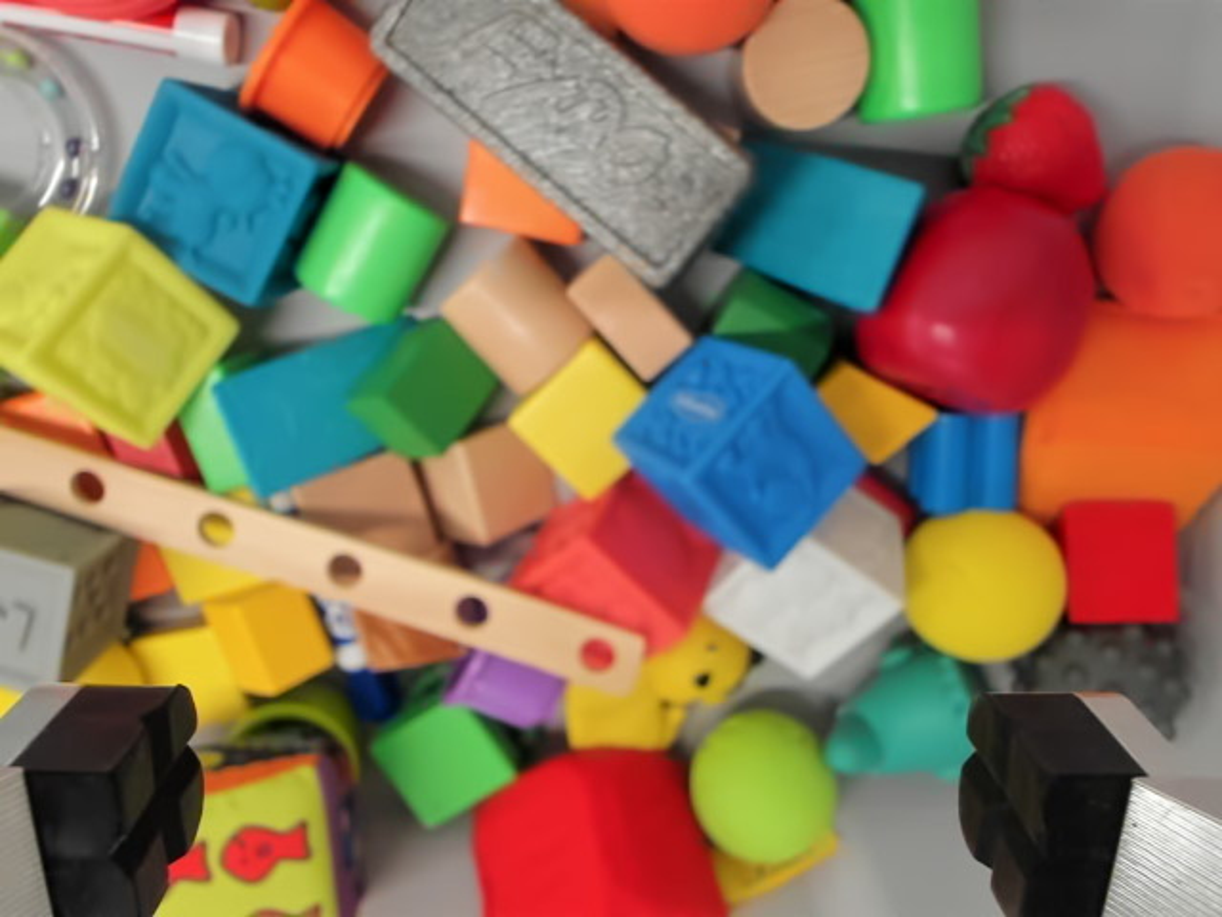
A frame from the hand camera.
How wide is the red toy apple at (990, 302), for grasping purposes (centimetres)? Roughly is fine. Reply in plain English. The red toy apple at (990, 302): about 7 cm.
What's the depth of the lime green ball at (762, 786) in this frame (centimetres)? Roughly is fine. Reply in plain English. 39 cm or so.
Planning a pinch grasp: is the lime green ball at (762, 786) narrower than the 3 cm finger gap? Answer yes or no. no
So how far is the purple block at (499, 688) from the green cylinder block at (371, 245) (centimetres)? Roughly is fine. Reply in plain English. They're about 17 cm apart.
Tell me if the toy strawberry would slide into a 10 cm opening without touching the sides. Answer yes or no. yes
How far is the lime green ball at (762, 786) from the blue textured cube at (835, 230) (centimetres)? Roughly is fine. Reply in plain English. About 22 cm, straight-line.
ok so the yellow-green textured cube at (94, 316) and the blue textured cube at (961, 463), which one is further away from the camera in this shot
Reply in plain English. The blue textured cube is further.
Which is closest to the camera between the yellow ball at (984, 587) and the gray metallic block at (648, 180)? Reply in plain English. The gray metallic block is closest.
